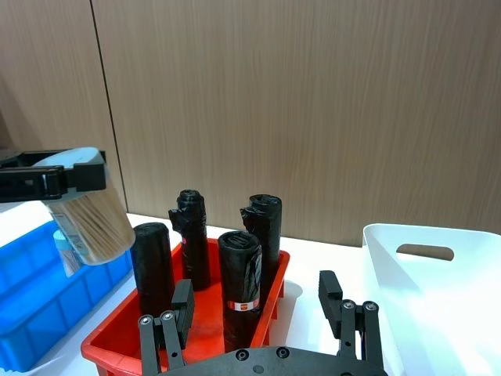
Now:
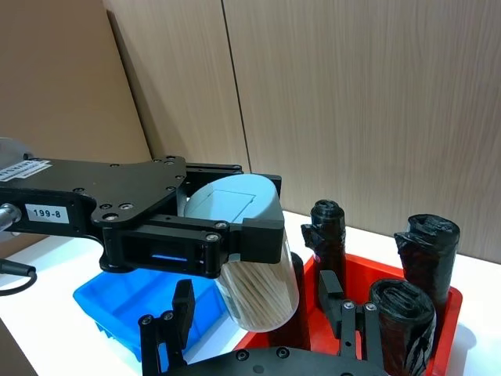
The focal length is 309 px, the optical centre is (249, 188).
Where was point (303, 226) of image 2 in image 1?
[170, 211]
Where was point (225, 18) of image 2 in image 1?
[99, 36]
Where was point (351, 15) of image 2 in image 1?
[209, 50]
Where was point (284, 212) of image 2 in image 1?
[156, 219]
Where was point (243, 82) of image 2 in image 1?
[116, 96]
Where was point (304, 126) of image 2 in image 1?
[173, 138]
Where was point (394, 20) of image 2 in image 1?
[240, 58]
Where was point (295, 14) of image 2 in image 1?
[164, 42]
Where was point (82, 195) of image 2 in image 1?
out of view
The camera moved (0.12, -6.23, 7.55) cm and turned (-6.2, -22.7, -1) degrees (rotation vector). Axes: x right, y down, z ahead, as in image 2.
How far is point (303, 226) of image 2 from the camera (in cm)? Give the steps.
In image 1: (170, 211)
Lens distortion: small
Without the rotation = (170, 211) rotated by (6.2, 22.7, 1) degrees = (294, 177)
Shift in y = 177 − 226 = -49 px
Pixels from centre = 177 − 188 = -11 px
Depth = (focal length × move down − pixels from centre × move ahead) / shift = (309 × (-6.23) − (-11) × 7.55) / (-49) = (-1925.07 − (-83.05)) / (-49) = -1842.02 / (-49) = 37.6 cm
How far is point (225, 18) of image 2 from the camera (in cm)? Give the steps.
In image 1: (99, 36)
Lens distortion: small
Without the rotation = (99, 36) rotated by (6.2, 22.7, 1) degrees = (230, 9)
Shift in y = 9 − 18 = -9 px, too small to triangulate
Depth by eye ≈ 57.4 cm
